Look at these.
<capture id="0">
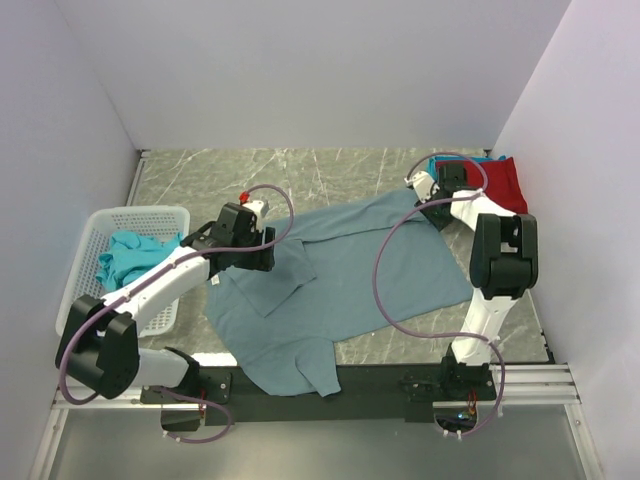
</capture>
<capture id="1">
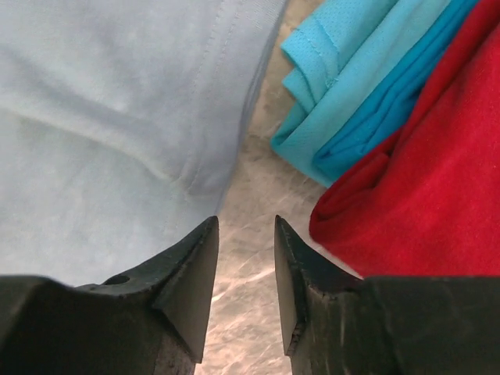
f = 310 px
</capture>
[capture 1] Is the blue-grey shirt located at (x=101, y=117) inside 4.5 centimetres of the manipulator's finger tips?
nope

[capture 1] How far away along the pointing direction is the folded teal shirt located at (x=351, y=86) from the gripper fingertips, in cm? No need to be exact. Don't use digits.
four centimetres

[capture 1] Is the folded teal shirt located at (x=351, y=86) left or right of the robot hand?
right

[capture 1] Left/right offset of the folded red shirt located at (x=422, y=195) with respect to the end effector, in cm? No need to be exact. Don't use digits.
six centimetres to the right

